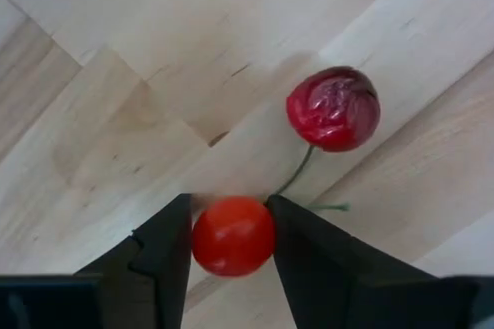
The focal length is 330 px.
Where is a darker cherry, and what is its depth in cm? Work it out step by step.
Location: (333, 108)
Edge pixels: (295, 131), (375, 91)
Size in the image = sqrt((375 - 295)^2 + (131 - 91)^2) = 89 px
Physical size ≈ 2.1 cm
Distance from the camera = focal length * physical size / size in the image = 330 * 2.1 / 89 = 7.8 cm
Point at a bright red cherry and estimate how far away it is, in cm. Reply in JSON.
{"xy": [233, 236], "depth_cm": 9.1}
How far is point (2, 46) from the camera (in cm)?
8.8
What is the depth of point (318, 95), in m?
0.078
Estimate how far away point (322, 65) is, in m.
0.092
